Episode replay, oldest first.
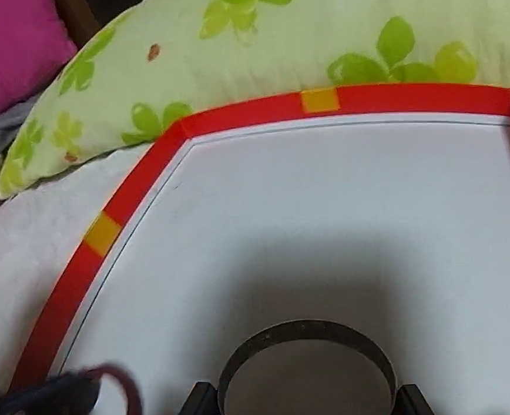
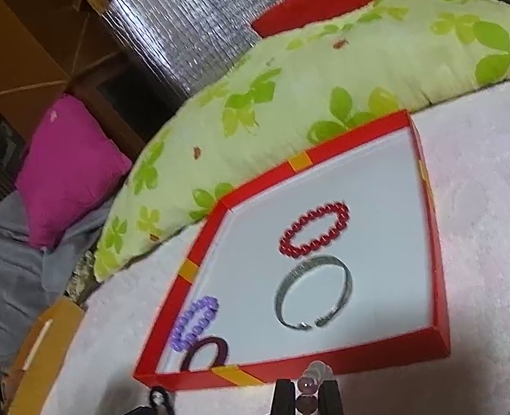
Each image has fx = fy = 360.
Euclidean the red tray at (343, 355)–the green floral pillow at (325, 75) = 35cm
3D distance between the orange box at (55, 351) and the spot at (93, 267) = 21cm
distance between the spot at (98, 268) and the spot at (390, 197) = 61cm
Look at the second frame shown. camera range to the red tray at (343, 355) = 17cm
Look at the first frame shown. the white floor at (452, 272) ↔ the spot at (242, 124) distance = 20cm
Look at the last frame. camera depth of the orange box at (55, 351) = 58cm
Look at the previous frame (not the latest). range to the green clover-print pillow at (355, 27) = 25cm
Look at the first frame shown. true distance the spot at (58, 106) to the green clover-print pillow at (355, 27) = 35cm
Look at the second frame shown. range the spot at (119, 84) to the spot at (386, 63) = 94cm
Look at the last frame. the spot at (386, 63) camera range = 38cm
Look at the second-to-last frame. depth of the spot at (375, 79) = 26cm
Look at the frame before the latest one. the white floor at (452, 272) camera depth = 14cm
